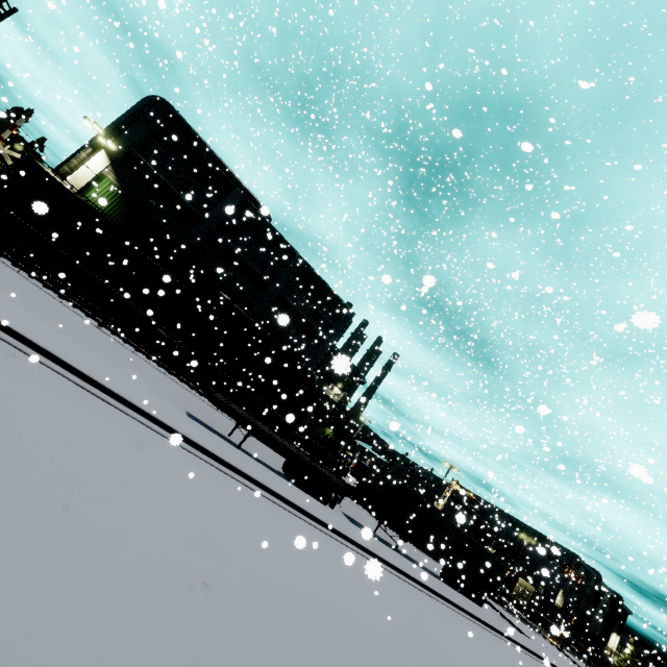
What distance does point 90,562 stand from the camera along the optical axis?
13.8ft

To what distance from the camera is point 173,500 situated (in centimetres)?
715

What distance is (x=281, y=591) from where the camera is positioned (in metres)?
6.92

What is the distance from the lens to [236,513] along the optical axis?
29.3 ft

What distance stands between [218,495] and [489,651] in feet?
50.2

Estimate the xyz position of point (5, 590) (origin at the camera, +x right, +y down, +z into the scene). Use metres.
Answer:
(-3.17, 2.49, 3.23)

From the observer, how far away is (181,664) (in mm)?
3838

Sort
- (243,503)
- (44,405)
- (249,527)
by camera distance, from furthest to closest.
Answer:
(243,503) → (249,527) → (44,405)

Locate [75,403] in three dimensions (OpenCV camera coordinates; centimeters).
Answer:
(-624, 170, 807)

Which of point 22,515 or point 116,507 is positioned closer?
point 22,515

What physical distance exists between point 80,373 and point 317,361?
25.9 metres

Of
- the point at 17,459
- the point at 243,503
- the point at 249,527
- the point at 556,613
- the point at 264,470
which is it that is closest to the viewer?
the point at 17,459

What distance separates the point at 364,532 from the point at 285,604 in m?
2.90

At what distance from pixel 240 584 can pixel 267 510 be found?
508 centimetres

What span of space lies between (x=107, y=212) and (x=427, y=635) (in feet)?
103

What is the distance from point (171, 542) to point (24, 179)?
2385cm

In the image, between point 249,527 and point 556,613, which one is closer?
point 249,527

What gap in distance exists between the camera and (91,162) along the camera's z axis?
80.7ft

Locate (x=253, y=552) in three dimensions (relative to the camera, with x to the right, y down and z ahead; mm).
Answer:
(-1815, 4995, 7594)

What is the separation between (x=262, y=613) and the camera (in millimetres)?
5777

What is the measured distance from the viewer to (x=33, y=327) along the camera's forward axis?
396 inches

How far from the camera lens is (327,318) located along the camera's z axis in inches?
1385

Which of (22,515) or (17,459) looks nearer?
(22,515)
